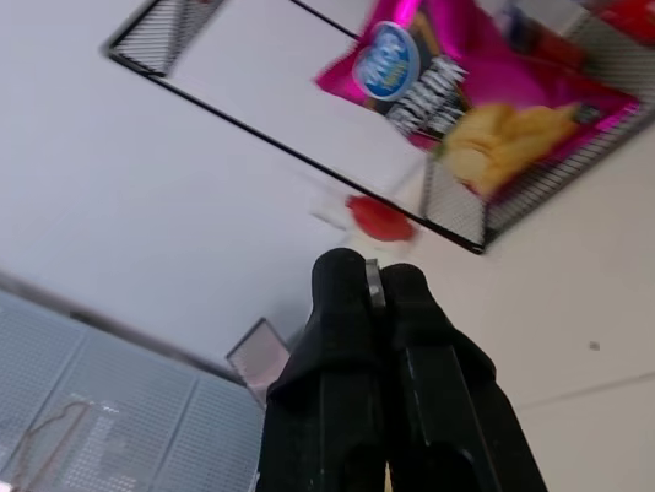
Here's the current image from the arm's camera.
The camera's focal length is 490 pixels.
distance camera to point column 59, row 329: 140.9 cm
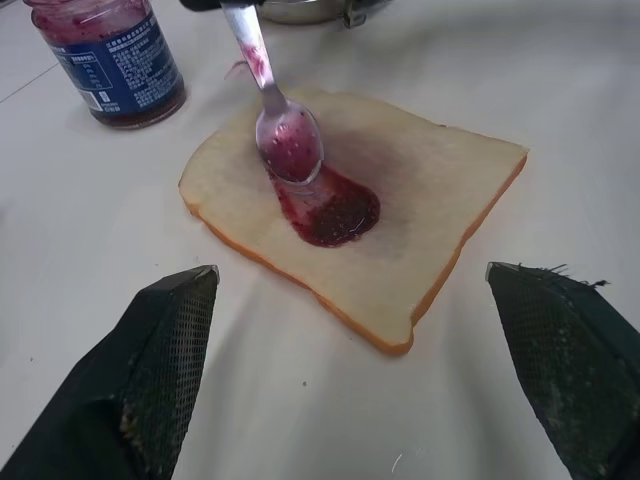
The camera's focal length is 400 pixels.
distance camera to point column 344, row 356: 13.3 cm
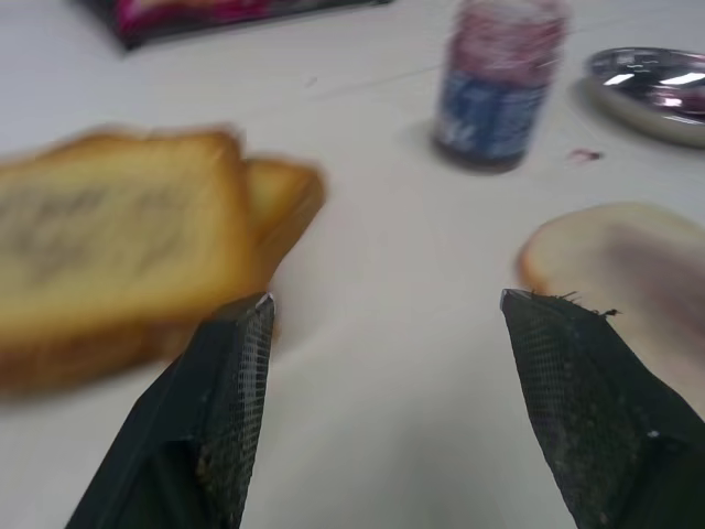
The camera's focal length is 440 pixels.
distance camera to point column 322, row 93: 31.3 cm
